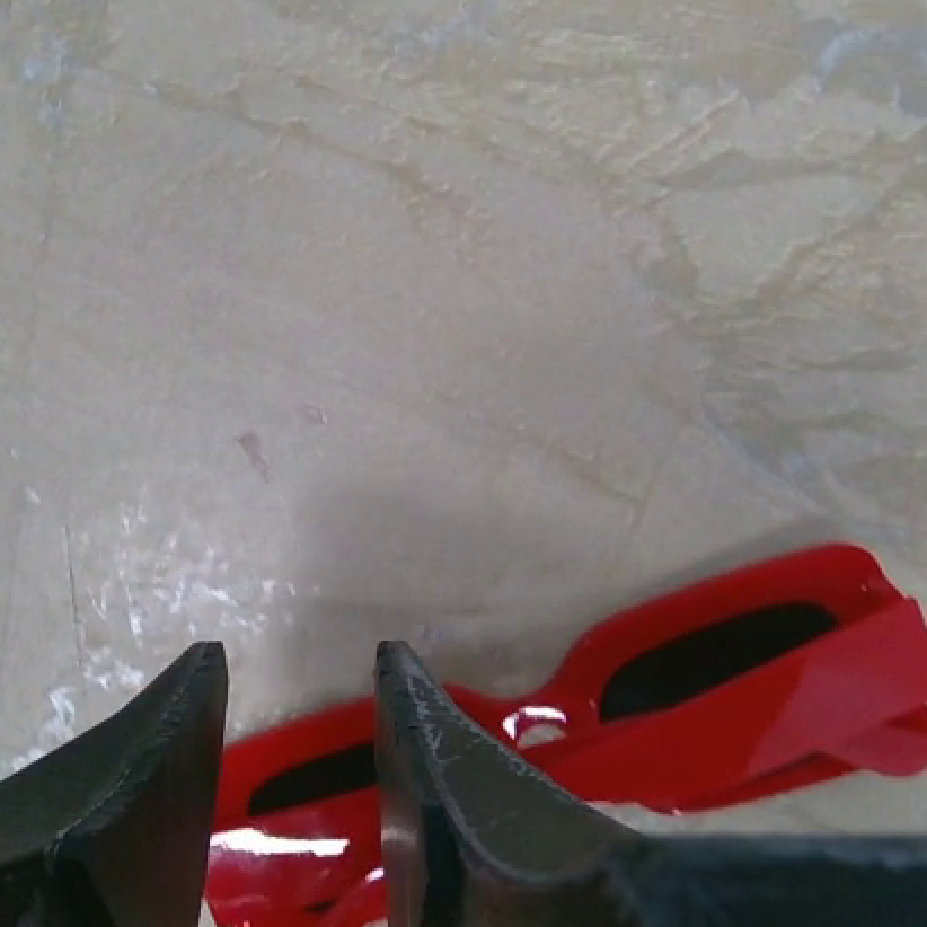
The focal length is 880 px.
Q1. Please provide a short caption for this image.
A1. Gripper above folded red sunglasses

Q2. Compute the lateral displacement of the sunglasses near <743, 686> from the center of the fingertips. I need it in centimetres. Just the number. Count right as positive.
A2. 7.9

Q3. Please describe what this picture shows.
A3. Two dark gripper fingers are positioned over a folded pair of glossy red sunglasses with dark lenses, which lies on a worn beige surface.

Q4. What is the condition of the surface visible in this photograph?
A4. Worn, scuffed beige surface

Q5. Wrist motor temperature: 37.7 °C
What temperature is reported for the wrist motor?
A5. The wrist motor temperature is reported as 37.7 °C.

